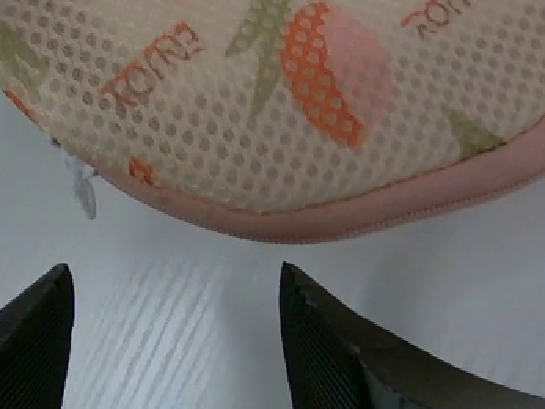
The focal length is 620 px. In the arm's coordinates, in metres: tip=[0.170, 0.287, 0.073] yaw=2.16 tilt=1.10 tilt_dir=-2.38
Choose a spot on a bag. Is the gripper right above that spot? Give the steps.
Bag: pixel (322, 29)
Where the gripper would land: (231, 294)
Offset right in the picture ~ 0.040 m
Offset up in the picture ~ 0.045 m
Picture right, in the arm's axes = (cos(yaw), sin(yaw)) = (cos(2.16), sin(2.16)) = (-0.556, 0.831)
Picture up, in the arm's axes = (-sin(yaw), cos(yaw)) = (-0.831, -0.556)
Move = offset right * picture right + offset up * picture up = 0.040 * (-0.556, 0.831) + 0.045 * (-0.831, -0.556) = (-0.060, 0.008) m
New position = tip + move = (0.170, 0.287) + (-0.060, 0.008) = (0.110, 0.295) m
Length of the move = sqrt((-0.060)**2 + 0.008**2) = 0.061 m
Lined up (within 0.02 m)? 0.061 >= 0.02, so no
